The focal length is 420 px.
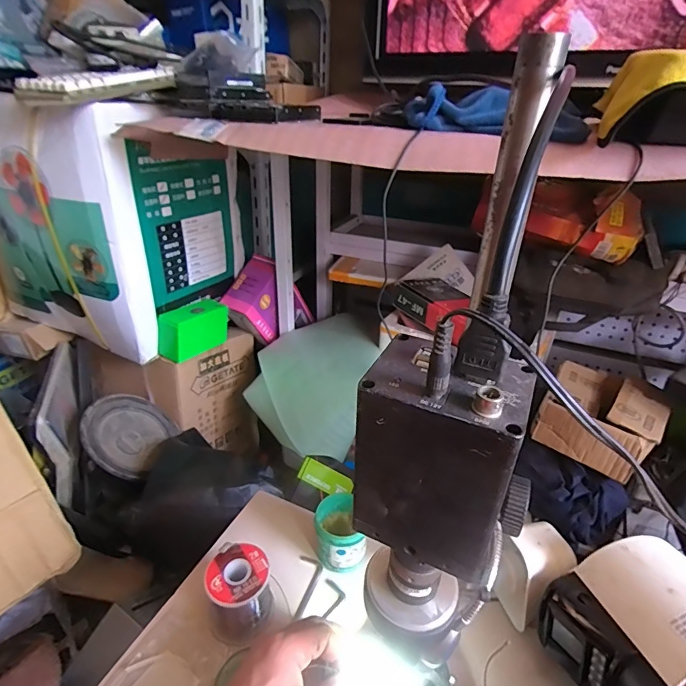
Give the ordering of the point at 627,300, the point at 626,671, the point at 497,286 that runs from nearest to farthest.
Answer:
the point at 497,286 < the point at 626,671 < the point at 627,300

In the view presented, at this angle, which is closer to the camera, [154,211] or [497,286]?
[497,286]

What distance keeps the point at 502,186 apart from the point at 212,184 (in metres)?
0.786

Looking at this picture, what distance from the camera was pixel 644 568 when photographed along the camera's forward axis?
355 millimetres

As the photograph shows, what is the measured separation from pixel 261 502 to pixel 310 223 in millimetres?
813

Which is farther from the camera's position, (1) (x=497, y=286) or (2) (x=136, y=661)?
(2) (x=136, y=661)

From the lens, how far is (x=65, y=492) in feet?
2.834

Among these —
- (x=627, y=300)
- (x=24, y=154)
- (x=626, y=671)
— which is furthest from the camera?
(x=627, y=300)

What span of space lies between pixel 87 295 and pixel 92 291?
17 mm

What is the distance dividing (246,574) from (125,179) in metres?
0.658

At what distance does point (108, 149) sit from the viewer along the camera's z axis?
67.4 cm

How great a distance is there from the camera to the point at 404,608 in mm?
245

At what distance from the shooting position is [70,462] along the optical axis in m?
0.845

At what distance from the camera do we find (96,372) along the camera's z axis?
3.510ft

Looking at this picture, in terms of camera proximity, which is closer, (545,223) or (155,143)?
(155,143)

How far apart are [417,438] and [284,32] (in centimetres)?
137.4

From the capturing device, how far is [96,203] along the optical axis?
72.3 cm

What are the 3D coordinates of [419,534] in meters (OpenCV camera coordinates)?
(0.036, 0.090, 0.199)

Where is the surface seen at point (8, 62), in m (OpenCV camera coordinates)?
(-0.609, -0.511, 0.768)

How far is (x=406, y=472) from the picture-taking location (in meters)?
0.182

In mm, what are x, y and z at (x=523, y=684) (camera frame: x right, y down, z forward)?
(176, 333, 411)

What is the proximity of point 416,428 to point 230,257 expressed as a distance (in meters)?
0.931

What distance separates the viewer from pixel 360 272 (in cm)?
111.5
